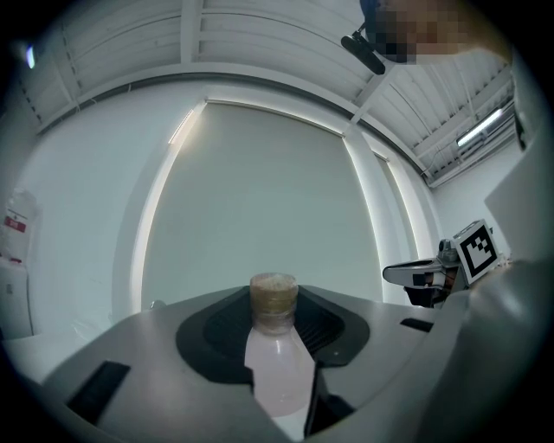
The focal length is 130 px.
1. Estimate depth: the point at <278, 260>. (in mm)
635 millimeters
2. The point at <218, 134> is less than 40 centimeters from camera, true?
no
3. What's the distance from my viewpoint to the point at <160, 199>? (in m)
0.548 meters
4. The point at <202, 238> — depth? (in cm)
56.0 centimeters
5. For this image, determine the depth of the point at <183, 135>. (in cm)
69.6 centimeters
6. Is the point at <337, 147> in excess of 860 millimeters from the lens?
yes
